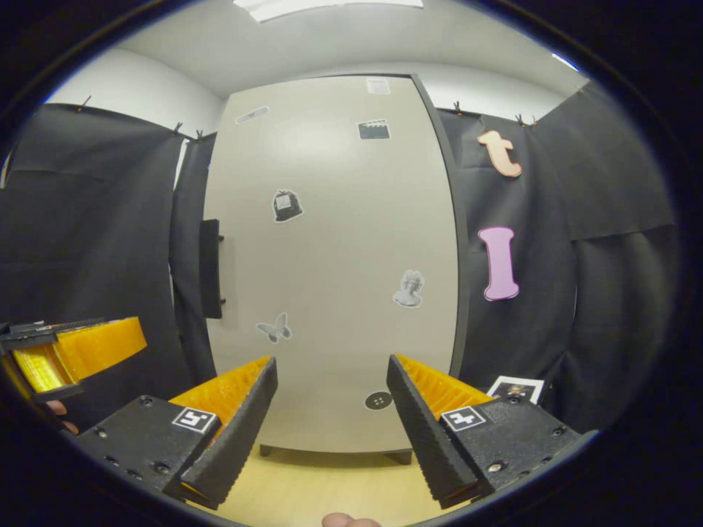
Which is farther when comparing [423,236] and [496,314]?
[496,314]

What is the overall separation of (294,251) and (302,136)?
0.688 ft

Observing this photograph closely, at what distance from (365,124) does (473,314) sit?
0.753 metres

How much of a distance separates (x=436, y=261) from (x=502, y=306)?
652mm

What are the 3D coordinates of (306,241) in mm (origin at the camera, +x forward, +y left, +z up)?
(311, 60, 33)

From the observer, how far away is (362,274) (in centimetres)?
30.5

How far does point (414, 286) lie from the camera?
300 millimetres

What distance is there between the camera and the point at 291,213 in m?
0.313

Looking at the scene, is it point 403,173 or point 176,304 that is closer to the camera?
point 403,173

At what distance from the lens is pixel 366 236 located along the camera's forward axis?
0.306 m

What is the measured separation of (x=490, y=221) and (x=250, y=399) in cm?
92.1

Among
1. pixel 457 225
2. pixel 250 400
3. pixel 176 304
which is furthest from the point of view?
pixel 176 304

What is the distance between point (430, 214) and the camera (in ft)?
0.984

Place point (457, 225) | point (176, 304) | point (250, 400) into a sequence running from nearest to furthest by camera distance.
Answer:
point (250, 400) < point (457, 225) < point (176, 304)

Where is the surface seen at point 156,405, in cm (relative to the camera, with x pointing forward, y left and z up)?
(5.3, 7.8, -6.7)

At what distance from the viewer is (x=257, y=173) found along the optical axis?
1.046 ft

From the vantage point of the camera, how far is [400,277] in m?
0.301

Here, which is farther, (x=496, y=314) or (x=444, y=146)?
(x=496, y=314)

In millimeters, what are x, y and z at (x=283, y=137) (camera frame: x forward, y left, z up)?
(318, 104, 233)

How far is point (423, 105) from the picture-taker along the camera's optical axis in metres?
0.304

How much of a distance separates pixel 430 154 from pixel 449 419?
0.352 m

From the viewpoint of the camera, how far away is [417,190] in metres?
0.301

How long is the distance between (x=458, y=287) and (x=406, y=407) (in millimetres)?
230
